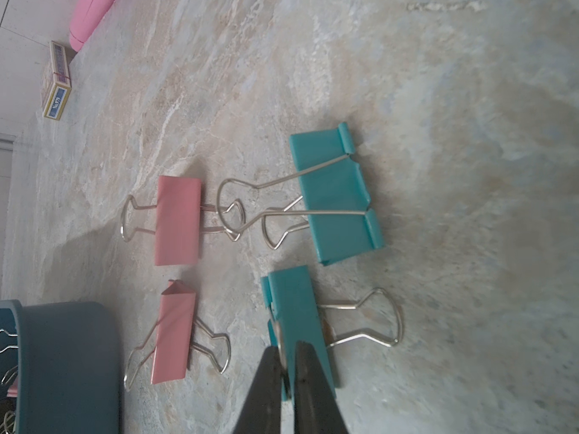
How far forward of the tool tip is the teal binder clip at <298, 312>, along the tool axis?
24 mm along the approach axis.
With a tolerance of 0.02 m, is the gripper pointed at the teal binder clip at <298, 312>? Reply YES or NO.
YES.
